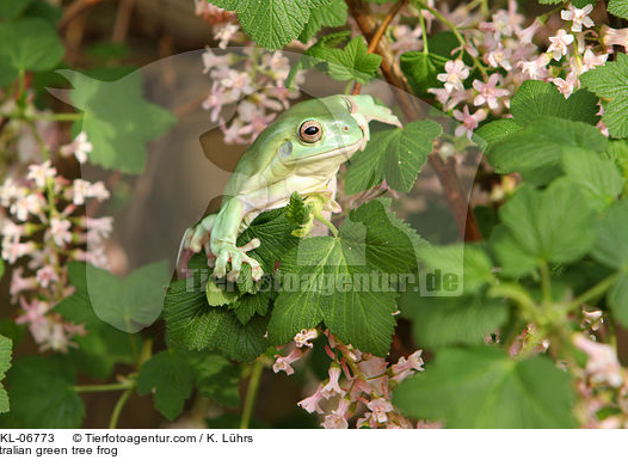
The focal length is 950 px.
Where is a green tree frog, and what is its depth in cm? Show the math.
Pixel: (285, 173)
Endpoints: (192, 252), (371, 97)
Size in the image = √((371 - 192)² + (252 - 97)²) = 237 px
Actual size ≈ 6.8 cm
Distance = focal length · actual size / size in the image = 950 · 6.8 / 237 = 27.3 cm
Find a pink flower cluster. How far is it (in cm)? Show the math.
Pixel: (49, 243)
Endpoints: (42, 348), (61, 147)
Size in the image = √((61 - 42)² + (348 - 147)²) = 202 px
Actual size ≈ 7.7 cm
Distance = focal length · actual size / size in the image = 950 · 7.7 / 202 = 36.2 cm
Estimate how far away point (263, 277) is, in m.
0.270
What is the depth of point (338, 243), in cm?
26.9
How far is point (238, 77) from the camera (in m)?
0.306
